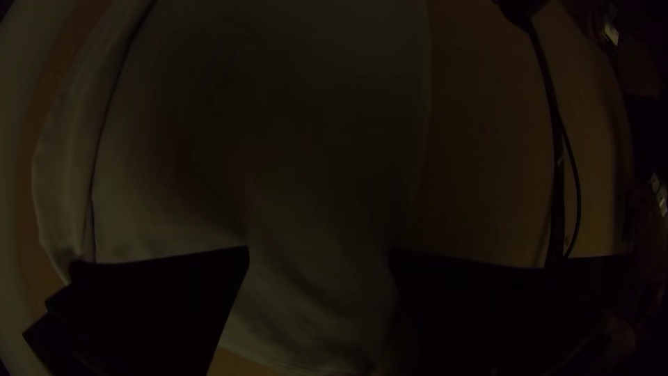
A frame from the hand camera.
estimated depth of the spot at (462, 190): 0.136 metres
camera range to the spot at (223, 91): 0.145 metres
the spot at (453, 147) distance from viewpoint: 0.137 metres
